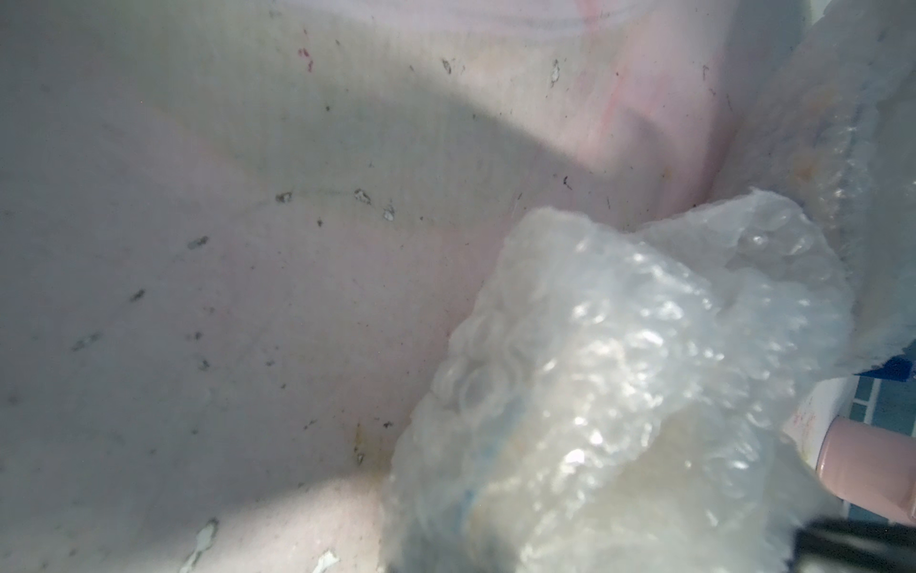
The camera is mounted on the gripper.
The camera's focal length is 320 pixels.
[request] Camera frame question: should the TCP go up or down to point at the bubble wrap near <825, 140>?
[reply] up
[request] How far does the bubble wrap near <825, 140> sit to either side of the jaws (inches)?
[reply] 6 in to the right
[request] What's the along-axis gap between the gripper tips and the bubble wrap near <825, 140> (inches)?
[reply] ~4 in
